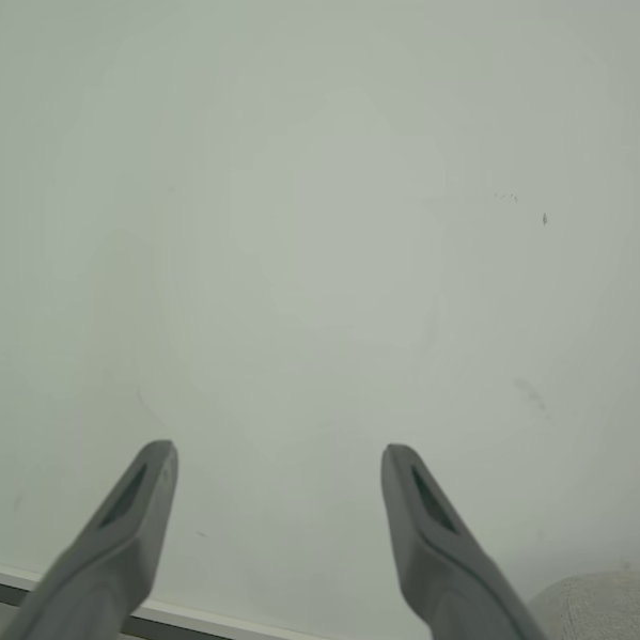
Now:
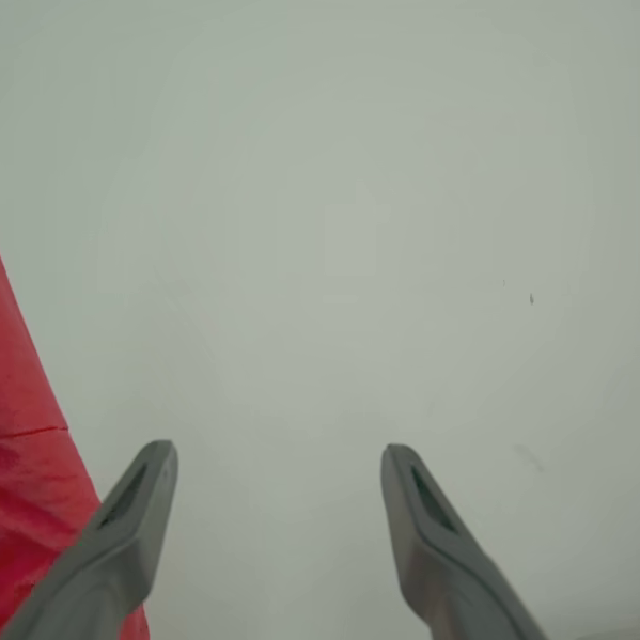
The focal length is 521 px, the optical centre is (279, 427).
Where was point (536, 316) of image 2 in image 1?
[551, 240]
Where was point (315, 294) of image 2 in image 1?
[310, 204]
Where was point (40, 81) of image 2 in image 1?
out of view
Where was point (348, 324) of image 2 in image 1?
[345, 240]
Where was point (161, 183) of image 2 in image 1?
[140, 65]
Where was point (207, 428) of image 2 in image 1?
[187, 352]
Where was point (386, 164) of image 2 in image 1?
[398, 53]
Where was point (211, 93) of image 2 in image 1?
out of view
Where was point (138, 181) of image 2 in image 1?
[113, 62]
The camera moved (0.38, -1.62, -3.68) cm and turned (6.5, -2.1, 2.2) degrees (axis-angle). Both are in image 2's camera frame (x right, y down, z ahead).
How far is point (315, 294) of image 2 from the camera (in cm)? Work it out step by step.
In image 1: (310, 204)
Lens distortion: small
Without the rotation = (310, 204) rotated by (-6.5, 2.1, -2.2) degrees = (320, 269)
Shift in y = 269 − 294 = -25 px
Pixels from centre = 269 − 427 = -158 px
Depth = (focal length × move down − pixels from centre × move ahead) / shift = (521 × (-1.62) − (-158) × (-3.68)) / (-25) = (-844.02 − 581.44) / (-25) = -1425.46 / (-25) = 57.0 cm
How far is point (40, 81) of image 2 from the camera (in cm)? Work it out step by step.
In image 1: out of view, so can't triangulate
Estimated depth ≈ 58.2 cm
